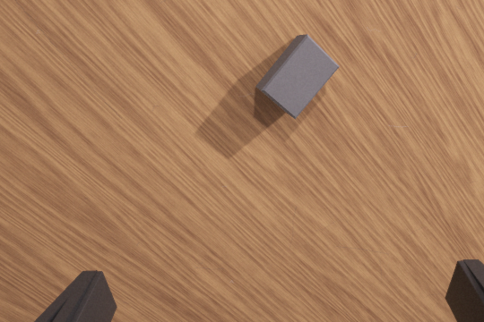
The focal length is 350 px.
- Is the block positioned less than 20 centimeters from the arm's fingertips?
- Yep.
- Is the spot at 474,121 positioned less than 50 centimeters from the arm's fingertips?
- Yep.
- Is the spot at 231,59 positioned less than 28 centimeters from the arm's fingertips?
- Yep.
- Is the spot at 341,83 positioned less than 6 centimeters from the arm's fingertips?
- Nope.
